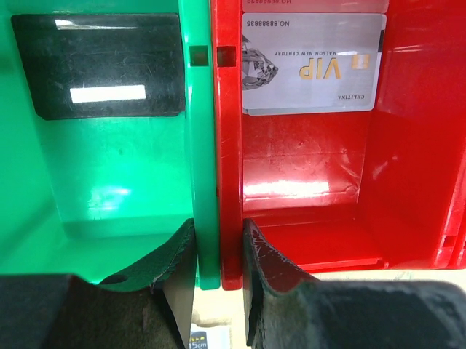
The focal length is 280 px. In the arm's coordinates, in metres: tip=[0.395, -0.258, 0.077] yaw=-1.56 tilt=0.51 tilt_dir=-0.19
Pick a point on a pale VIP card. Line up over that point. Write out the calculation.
Pale VIP card: at (309, 62)
Where the gripper would land: (221, 224)
Offset right in the picture ≈ 0.060 m
Offset up in the picture ≈ 0.082 m
Picture right, in the arm's axes = (cos(yaw), sin(yaw)) = (cos(-1.56), sin(-1.56)) = (0.011, -1.000)
Picture up, in the arm's axes = (-sin(yaw), cos(yaw)) = (1.000, 0.011)
Move = offset right × picture right + offset up × picture up = 0.060 × (0.011, -1.000) + 0.082 × (1.000, 0.011) = (0.083, -0.059) m
Goal = tip + move = (0.395, -0.258) + (0.083, -0.059) = (0.478, -0.317) m
Length of the move = √(0.083² + (-0.059)²) = 0.102 m
Lined up to begin with (within 0.02 m)? 0.102 ≥ 0.02, so no
